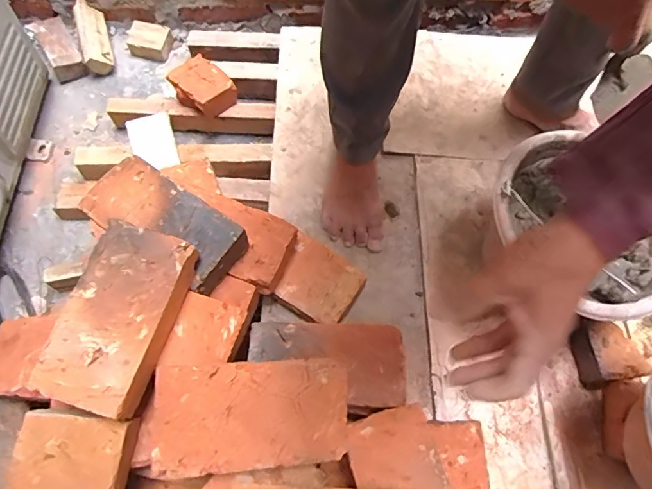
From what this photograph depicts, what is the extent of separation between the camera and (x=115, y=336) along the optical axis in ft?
1.48

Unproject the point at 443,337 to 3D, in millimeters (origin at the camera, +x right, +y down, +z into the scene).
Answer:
(168, 134, 652)

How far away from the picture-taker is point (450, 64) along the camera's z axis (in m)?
0.89

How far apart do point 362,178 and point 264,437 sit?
421mm

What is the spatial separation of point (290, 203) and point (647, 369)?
0.56m

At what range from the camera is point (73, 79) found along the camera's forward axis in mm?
886

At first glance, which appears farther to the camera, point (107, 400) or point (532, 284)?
point (107, 400)

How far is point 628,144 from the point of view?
0.987 feet

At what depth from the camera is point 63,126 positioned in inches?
33.11

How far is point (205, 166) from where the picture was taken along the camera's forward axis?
0.70 m

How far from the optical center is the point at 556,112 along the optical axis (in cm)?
74.8

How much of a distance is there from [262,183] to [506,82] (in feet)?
1.68

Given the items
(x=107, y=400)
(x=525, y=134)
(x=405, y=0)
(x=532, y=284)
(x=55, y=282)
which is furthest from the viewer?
(x=525, y=134)

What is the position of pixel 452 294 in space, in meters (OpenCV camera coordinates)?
(0.188, 0.075, 0.676)

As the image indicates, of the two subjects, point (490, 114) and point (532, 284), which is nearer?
point (532, 284)

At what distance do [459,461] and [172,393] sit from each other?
1.129ft

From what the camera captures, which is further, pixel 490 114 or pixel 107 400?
pixel 490 114

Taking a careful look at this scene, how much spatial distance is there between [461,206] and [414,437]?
401mm

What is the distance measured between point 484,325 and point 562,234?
14.31 inches

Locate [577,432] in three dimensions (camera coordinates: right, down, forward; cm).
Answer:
(34.1, 25.4, 61.4)

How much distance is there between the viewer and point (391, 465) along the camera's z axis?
0.50 meters

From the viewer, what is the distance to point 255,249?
1.954 ft

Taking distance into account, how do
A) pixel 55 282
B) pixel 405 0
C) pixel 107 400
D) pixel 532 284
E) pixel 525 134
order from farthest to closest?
1. pixel 525 134
2. pixel 55 282
3. pixel 405 0
4. pixel 107 400
5. pixel 532 284
